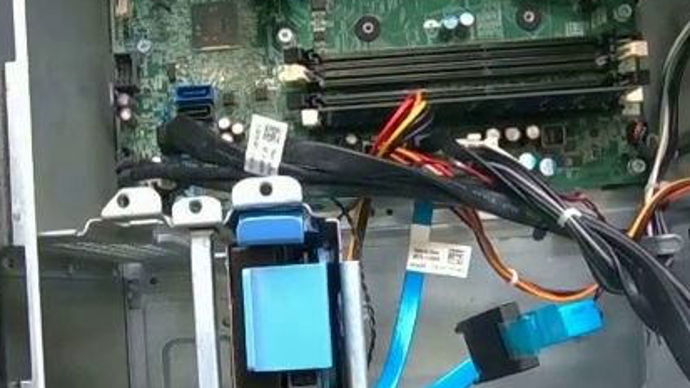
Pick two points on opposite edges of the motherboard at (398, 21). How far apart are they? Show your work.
Actual size ≈ 24.3 cm
Edges: (114, 21), (637, 21)
Size in the image = 637 - 114 = 523 px
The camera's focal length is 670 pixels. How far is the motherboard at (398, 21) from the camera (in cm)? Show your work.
Depth = focal length · actual size / size in the image = 670 · 24.3 / 523 = 31.1 cm
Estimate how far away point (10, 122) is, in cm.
15.7
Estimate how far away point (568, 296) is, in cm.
29.4
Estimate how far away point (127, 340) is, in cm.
31.8
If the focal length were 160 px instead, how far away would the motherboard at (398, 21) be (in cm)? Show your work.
Depth = focal length · actual size / size in the image = 160 · 24.3 / 523 = 7.4 cm
